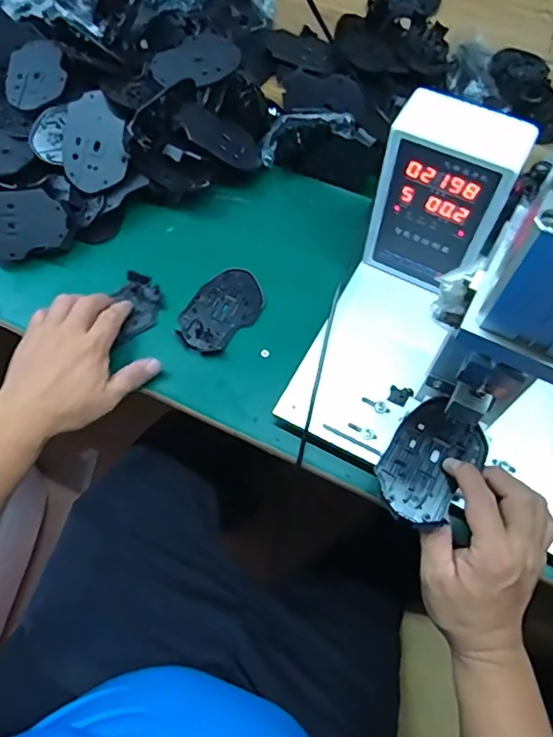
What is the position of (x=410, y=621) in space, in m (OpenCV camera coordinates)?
(0.189, 0.359, 0.747)

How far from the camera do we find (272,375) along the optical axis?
56.0cm

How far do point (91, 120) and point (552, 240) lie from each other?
22.38 inches

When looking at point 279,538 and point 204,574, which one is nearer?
point 204,574

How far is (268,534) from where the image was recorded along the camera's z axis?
1059 mm

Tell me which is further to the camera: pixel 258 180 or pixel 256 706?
pixel 258 180

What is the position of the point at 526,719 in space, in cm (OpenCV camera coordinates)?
(18.6, 26.2, 39.3)

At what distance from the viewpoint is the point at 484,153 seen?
1.393 feet

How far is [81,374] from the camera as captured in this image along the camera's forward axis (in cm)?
50.3

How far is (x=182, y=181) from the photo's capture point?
2.105 feet

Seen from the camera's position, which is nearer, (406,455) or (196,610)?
(406,455)

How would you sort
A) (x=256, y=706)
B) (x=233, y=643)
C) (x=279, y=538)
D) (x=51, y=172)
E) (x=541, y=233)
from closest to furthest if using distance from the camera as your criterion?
1. (x=541, y=233)
2. (x=256, y=706)
3. (x=233, y=643)
4. (x=51, y=172)
5. (x=279, y=538)

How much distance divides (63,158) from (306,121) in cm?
28.6

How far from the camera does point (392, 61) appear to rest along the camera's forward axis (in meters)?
0.711

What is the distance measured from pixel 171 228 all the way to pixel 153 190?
5.1 centimetres

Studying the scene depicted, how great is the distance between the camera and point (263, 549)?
1.056 metres

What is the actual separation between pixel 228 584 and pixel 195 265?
37.7 centimetres

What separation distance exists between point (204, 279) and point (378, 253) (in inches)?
7.85

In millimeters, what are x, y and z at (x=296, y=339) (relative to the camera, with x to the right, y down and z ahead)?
(21, -31, 572)

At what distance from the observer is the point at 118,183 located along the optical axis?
63.1cm

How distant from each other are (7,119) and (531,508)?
0.735 m

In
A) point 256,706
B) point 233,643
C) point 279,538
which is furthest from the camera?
point 279,538

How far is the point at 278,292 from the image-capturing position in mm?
603
